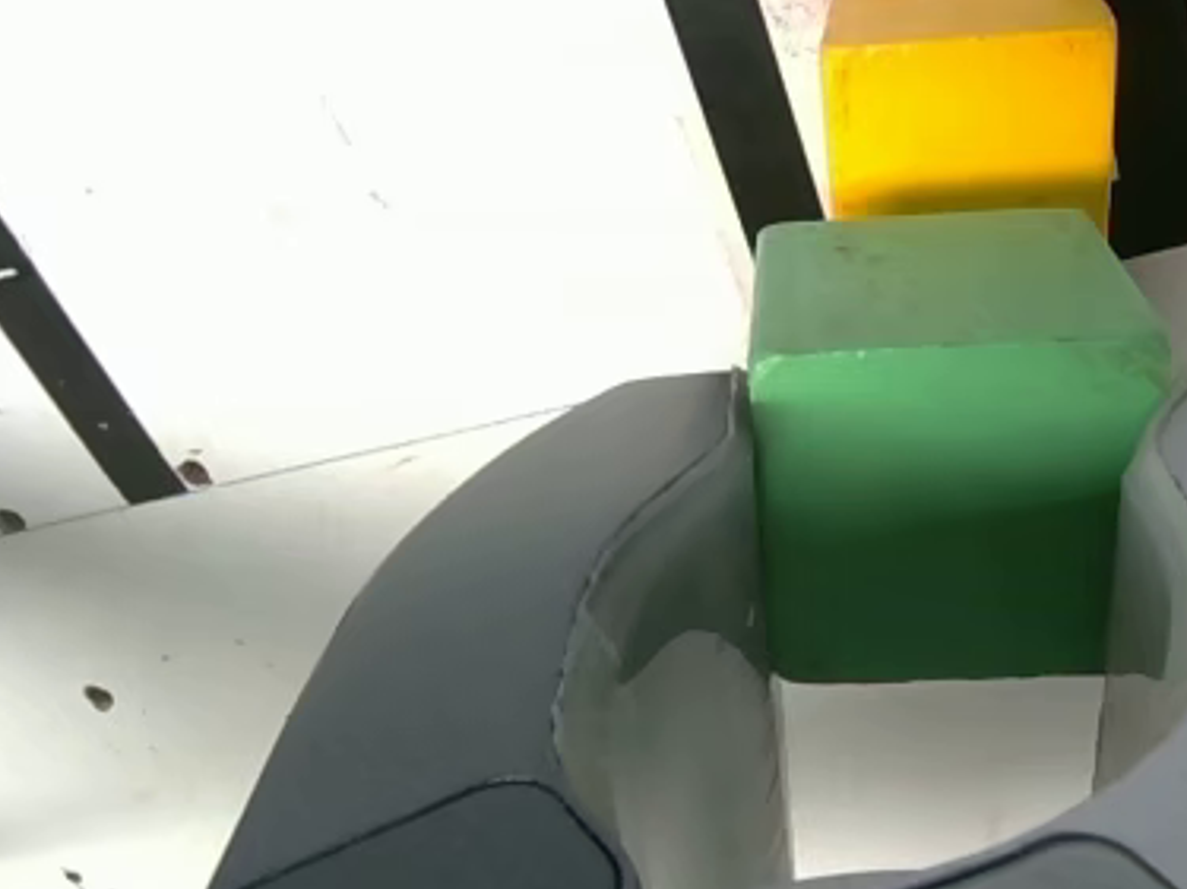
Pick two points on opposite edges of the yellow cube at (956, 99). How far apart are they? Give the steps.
Actual span ~ 3.9 cm
Opposite edges: (827, 99), (1115, 99)
Apparent span = 1115 - 827 = 288 px
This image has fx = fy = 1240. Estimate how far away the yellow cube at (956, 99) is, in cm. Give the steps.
Depth = focal length * actual span / apparent span = 1240 * 3.9 / 288 = 16.8 cm
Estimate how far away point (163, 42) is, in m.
0.261
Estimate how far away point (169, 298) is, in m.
0.297
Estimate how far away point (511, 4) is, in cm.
24.9
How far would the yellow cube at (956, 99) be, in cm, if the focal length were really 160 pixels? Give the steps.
Depth = focal length * actual span / apparent span = 160 * 3.9 / 288 = 2.2 cm
